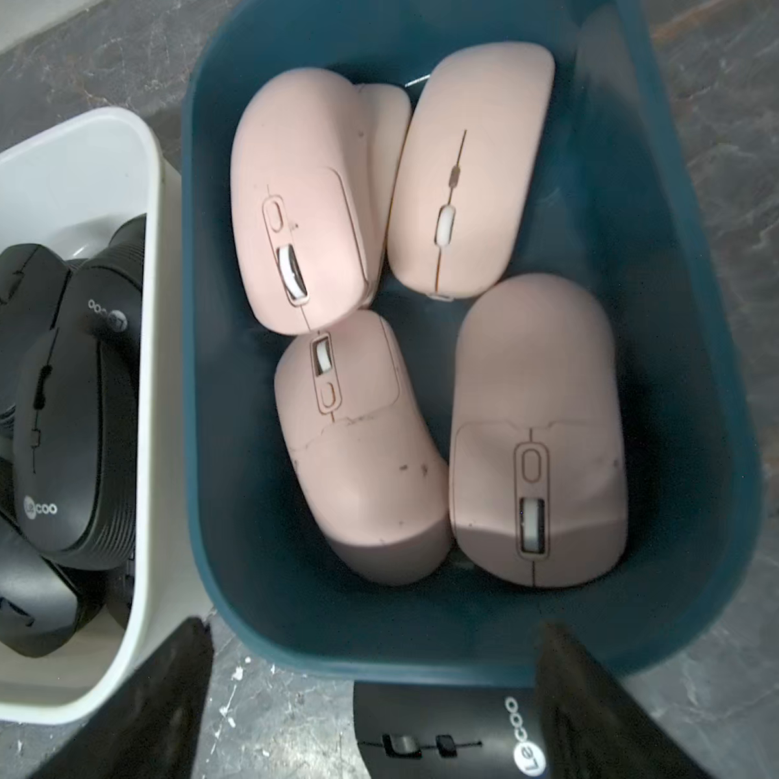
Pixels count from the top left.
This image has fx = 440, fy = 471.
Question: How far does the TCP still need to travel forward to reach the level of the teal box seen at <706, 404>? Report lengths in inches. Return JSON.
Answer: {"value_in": 1.4}

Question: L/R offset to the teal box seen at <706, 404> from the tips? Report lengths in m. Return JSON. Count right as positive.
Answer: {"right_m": 0.082}

